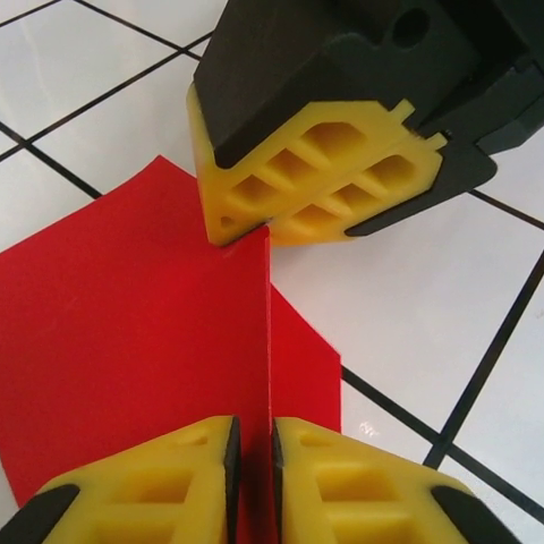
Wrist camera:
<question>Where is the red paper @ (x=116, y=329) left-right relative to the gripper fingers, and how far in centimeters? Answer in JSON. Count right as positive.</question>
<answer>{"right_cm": -4.4}</answer>
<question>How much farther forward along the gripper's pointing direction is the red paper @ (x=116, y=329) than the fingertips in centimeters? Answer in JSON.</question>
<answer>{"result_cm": 5.1}</answer>
